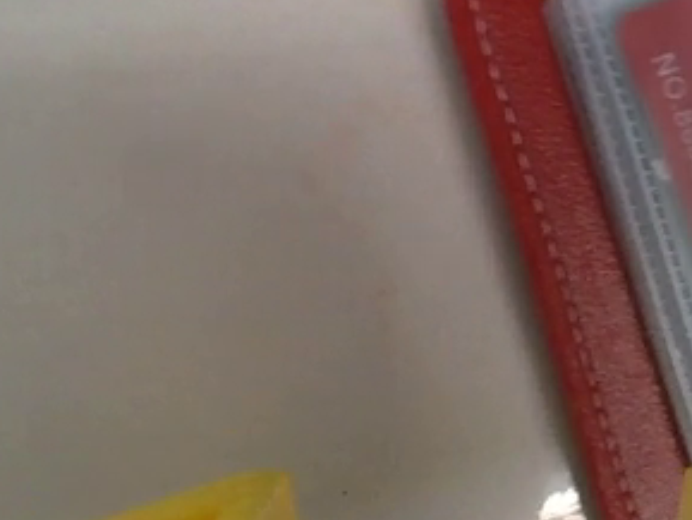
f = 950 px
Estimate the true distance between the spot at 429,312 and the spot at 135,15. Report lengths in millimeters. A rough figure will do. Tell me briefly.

Straight line: 52 mm.

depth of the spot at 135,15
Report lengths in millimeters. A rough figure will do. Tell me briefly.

Somewhere near 116 mm.

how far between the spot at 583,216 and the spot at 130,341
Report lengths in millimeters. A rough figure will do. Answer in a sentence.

They're about 59 mm apart.

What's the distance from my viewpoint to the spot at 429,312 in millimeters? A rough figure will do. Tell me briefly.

Close to 123 mm.

